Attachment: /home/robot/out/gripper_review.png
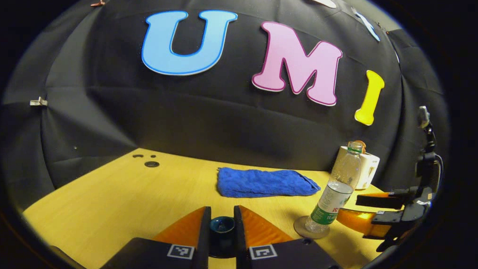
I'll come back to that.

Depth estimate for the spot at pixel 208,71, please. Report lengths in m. I'd estimate 0.149 metres.
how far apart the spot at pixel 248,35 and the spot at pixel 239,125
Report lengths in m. Just about 0.124 metres.
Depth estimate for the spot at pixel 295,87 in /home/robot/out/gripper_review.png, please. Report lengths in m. Maybe 0.162 metres.
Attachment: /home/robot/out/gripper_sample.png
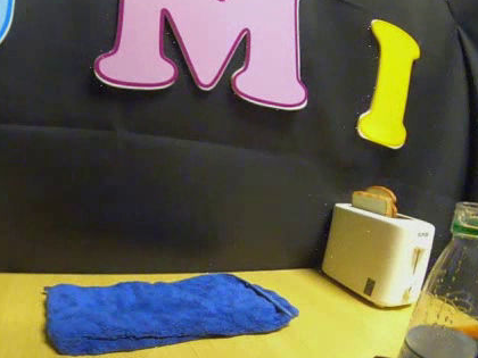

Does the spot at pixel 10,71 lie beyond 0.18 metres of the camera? no
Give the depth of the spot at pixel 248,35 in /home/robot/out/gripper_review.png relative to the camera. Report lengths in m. It's about 0.142 metres away.
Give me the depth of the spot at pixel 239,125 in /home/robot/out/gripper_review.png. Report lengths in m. 0.175 metres.
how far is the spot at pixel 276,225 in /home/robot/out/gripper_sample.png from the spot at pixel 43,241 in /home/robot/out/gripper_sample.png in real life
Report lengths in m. Roughly 0.143 metres.
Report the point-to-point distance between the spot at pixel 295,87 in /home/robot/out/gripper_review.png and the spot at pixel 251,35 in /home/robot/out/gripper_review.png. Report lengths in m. Best guess: 0.088 metres.
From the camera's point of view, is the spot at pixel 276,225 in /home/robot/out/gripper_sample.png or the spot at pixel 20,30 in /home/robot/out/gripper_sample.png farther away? The spot at pixel 276,225 in /home/robot/out/gripper_sample.png sits farther back.
